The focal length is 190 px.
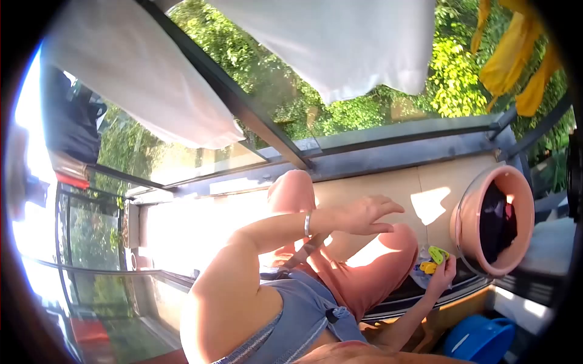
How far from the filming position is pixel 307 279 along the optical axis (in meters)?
0.432

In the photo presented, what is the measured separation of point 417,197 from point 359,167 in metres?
0.285

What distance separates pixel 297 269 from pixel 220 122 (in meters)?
0.399

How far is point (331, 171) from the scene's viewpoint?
29.59 inches

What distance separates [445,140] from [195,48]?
835 millimetres

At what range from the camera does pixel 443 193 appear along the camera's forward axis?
1.917ft

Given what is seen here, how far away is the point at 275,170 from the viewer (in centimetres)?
83.4

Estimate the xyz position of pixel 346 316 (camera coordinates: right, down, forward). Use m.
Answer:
(0.073, 0.204, 0.208)

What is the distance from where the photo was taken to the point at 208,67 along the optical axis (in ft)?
0.811

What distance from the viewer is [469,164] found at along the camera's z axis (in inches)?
20.35

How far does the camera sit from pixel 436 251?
307mm

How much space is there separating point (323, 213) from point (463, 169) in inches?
26.50

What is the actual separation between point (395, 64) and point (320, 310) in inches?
14.85

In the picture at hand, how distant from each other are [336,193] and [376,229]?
48.8 cm

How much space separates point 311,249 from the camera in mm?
488

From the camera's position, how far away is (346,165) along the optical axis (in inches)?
28.55

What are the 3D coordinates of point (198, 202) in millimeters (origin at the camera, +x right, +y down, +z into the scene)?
(-588, 159, 1008)

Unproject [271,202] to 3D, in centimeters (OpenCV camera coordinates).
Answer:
(-7.8, 8.2, 57.5)
